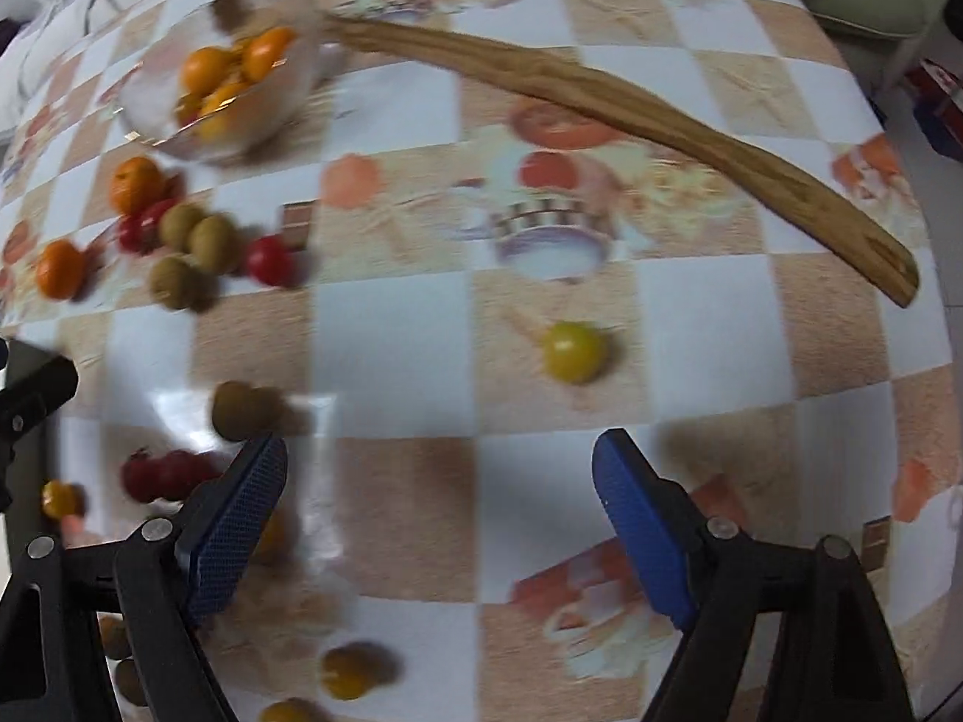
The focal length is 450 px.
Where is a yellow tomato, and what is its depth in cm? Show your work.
Pixel: (573, 353)
Edge pixels: (575, 322), (575, 383)
Span in pixels = 383 - 322 = 61 px
Physical span ≈ 2.1 cm
Depth = focal length × physical span / span in pixels = 450 × 2.1 / 61 = 15.5 cm
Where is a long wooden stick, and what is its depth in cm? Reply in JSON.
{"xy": [634, 109], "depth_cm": 17.6}
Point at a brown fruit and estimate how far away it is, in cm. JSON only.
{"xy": [238, 408], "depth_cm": 16.3}
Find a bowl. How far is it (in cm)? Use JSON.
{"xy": [302, 35], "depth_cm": 17.4}
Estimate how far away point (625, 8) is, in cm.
20.6
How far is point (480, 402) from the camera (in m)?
0.164
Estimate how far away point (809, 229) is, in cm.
14.9
